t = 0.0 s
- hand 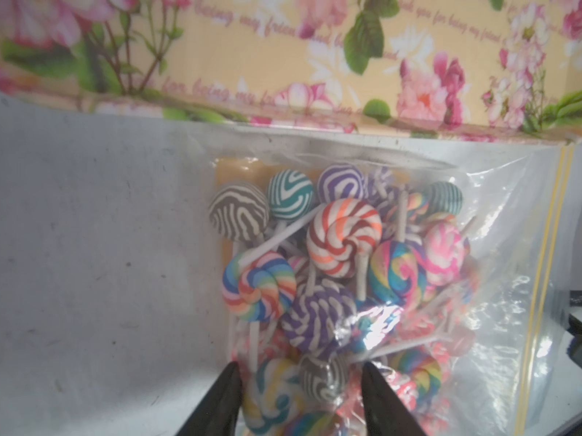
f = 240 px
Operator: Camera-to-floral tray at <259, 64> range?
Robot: 86 millimeters.
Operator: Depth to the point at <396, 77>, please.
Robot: 109 millimeters.
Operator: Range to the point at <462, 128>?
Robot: 123 millimeters.
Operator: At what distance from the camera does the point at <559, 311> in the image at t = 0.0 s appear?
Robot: 222 millimeters.
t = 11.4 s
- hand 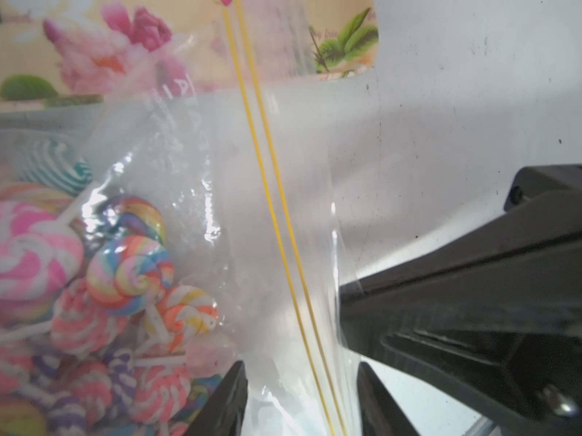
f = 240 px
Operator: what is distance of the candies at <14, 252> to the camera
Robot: 73 millimeters.
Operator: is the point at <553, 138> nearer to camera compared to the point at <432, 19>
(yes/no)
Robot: No.
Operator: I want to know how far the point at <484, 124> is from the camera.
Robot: 215 millimeters.
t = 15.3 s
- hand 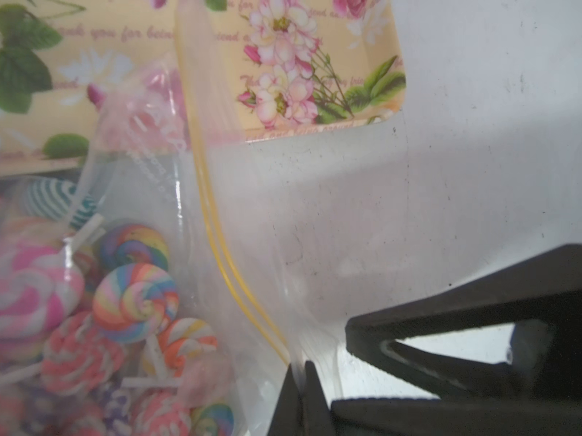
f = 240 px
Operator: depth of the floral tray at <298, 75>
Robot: 131 millimeters.
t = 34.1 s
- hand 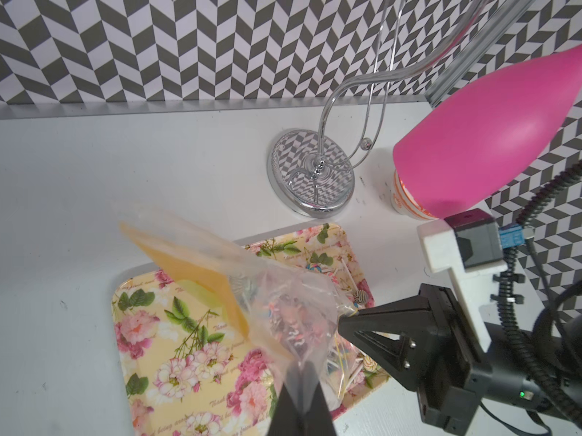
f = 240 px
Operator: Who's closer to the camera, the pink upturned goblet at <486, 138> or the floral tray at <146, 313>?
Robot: The pink upturned goblet.
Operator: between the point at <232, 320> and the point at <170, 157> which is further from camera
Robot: The point at <170, 157>.
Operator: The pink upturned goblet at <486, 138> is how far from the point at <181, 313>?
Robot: 322 millimeters.
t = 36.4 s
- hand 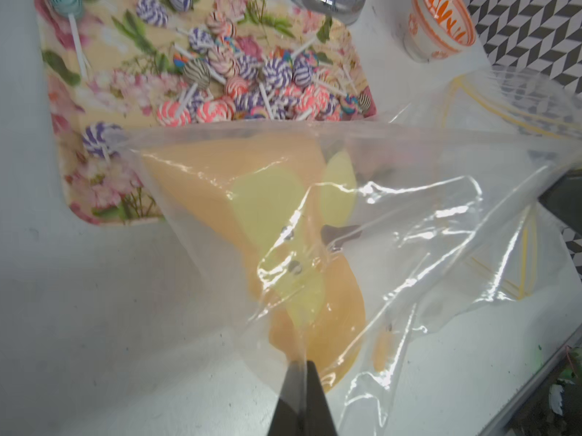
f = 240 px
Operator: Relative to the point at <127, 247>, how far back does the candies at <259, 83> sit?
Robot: 84 millimeters.
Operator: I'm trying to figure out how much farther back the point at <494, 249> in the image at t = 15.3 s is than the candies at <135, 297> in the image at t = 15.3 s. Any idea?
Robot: 93 millimeters.
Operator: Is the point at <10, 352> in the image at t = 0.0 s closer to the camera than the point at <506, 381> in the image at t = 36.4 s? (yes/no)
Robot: Yes.
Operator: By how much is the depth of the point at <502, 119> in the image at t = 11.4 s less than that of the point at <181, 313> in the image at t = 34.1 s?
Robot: 47 millimeters.
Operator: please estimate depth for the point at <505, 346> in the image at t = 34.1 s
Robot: 188 millimeters.
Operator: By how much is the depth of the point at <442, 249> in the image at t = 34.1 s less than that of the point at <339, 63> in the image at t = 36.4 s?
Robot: 146 millimeters.
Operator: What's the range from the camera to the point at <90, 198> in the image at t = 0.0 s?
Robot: 84 millimeters.
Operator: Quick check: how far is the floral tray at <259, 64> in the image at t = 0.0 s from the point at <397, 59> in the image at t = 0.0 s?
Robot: 61 millimeters.
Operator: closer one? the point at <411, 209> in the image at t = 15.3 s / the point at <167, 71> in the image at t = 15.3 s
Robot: The point at <167, 71> in the image at t = 15.3 s.
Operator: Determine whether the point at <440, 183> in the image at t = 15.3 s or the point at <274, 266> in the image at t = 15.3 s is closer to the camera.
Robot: The point at <274, 266> in the image at t = 15.3 s.
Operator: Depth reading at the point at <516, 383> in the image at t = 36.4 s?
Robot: 317 millimeters.
